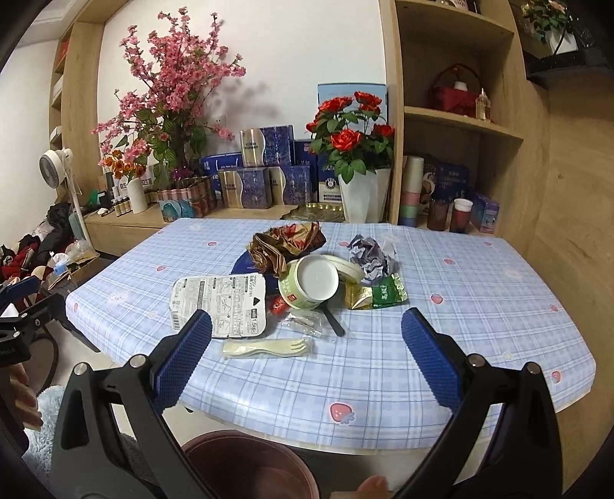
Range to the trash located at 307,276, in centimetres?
That's 35.0 centimeters.
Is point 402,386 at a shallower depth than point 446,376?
no
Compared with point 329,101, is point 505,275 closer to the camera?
yes
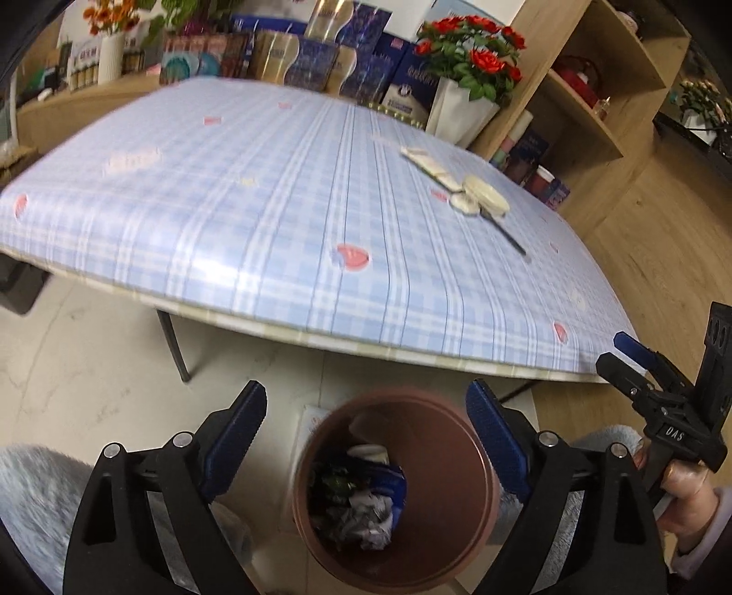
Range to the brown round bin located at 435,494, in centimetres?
That's 37.1 centimeters.
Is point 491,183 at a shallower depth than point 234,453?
no
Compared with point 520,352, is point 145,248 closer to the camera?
yes
